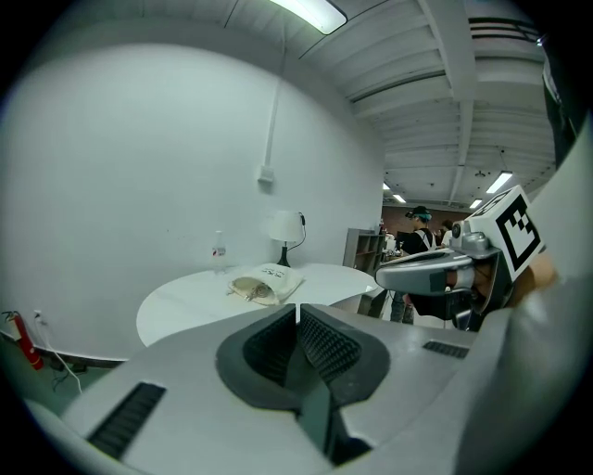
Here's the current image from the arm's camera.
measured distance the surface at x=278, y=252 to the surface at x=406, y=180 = 427.0 centimetres
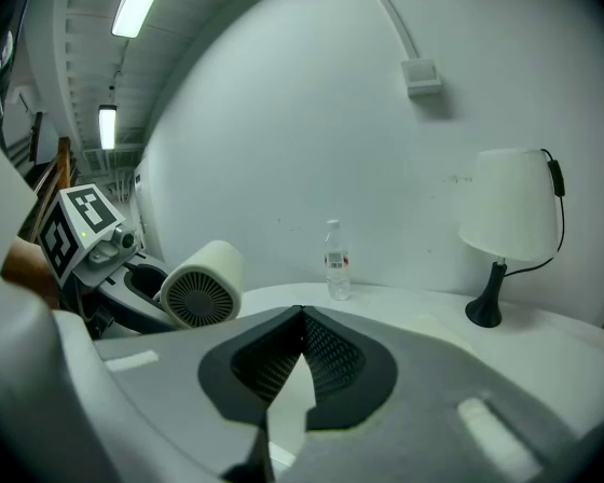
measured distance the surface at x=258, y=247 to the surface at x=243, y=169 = 35.2 centimetres
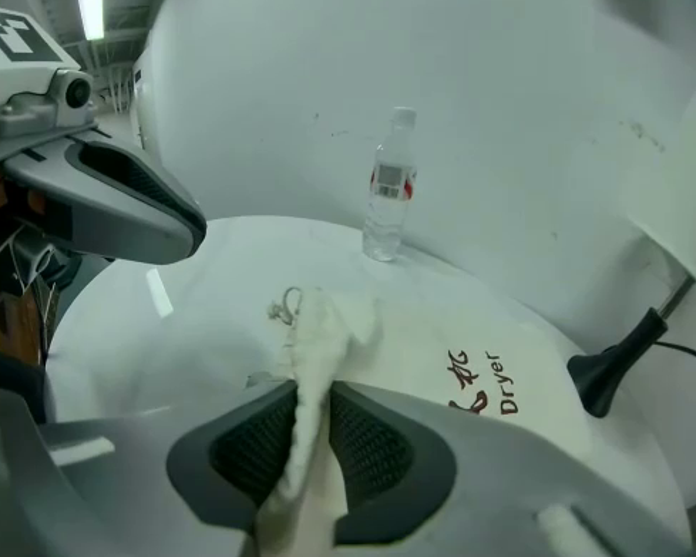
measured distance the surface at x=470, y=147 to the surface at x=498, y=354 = 29.2 centimetres
